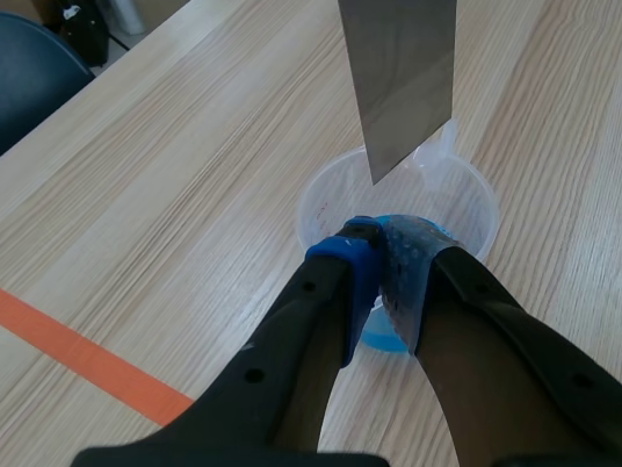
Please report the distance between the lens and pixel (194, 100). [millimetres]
453 mm.
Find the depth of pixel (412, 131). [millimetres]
170 mm.
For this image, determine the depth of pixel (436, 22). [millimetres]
147 mm.
